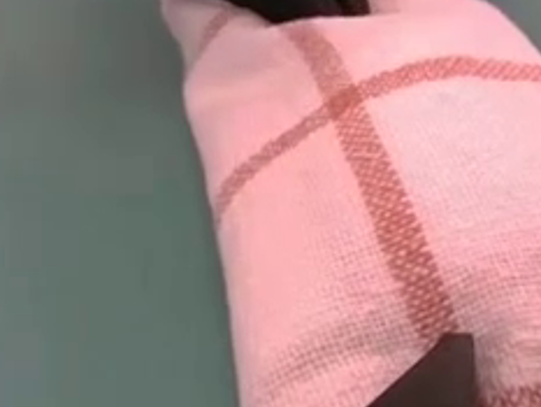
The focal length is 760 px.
The roll at (525, 322) and the spot at pixel (370, 187) sit about 4.1 cm from each other.
Looking at the spot at pixel (316, 108) and the roll at (525, 322), what sits nearer the lens is the roll at (525, 322).
The real-world distance between the spot at pixel (349, 389) and the spot at pixel (316, 108) is approximately 6.6 cm.
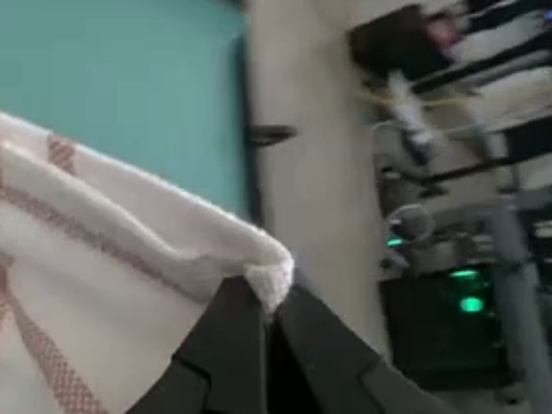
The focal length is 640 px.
The towel at (244, 270) and the spot at pixel (52, 238) sit about 5.3 cm from each other.
Looking at the spot at pixel (345, 117) and the towel at (244, 270), what sits nearer the lens is the towel at (244, 270).
The real-world distance between the spot at pixel (345, 117) and the spot at pixel (372, 131) is approximately 29.2 cm.
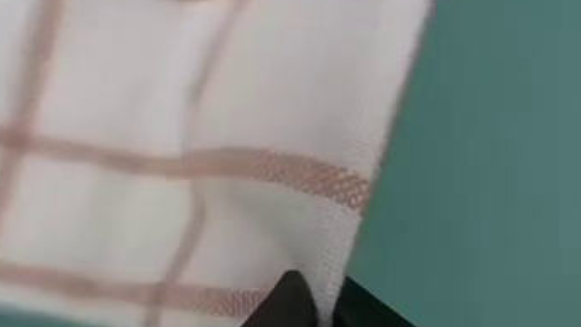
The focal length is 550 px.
The spot at pixel (573, 0) and the towel at (58, 116) sit about 14.8 cm from each other.
Looking at the towel at (58, 116) and the spot at pixel (517, 44), what sits nearer the lens is the towel at (58, 116).
The real-world distance between the spot at pixel (99, 31) and the spot at pixel (536, 280) is approximately 14.0 cm.
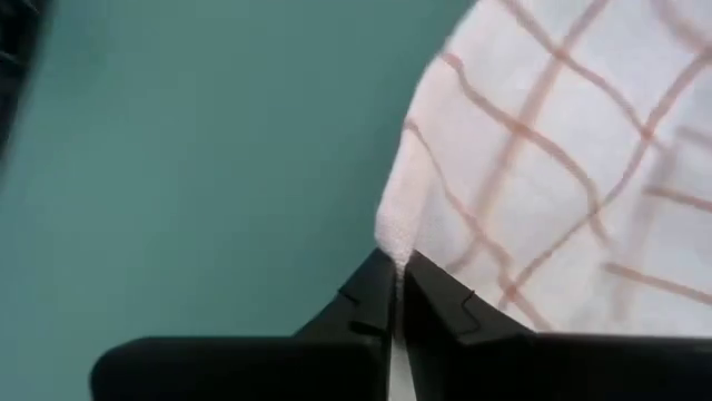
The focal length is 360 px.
The spot at pixel (106, 228) and the spot at pixel (188, 294) sit about 6.9 cm from each other.
The real-world distance between the spot at pixel (364, 47) and the spot at pixel (230, 323) is approximately 19.1 cm.
